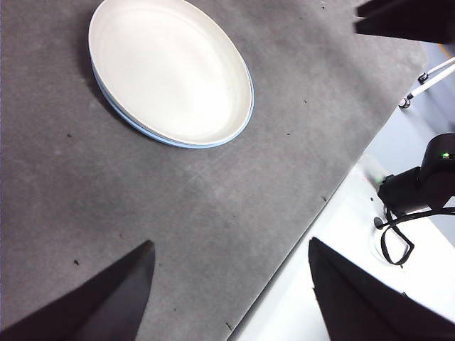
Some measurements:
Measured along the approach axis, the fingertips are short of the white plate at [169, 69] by 32 centimeters.
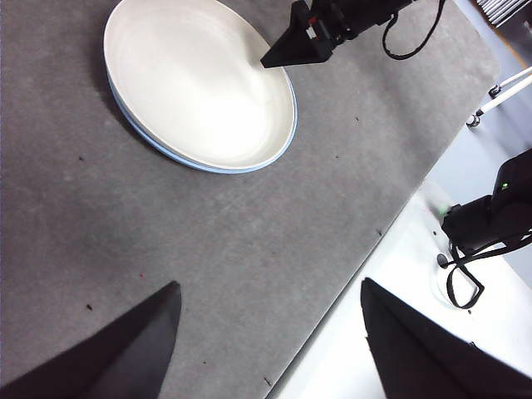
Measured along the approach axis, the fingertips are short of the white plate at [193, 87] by 31 centimeters.
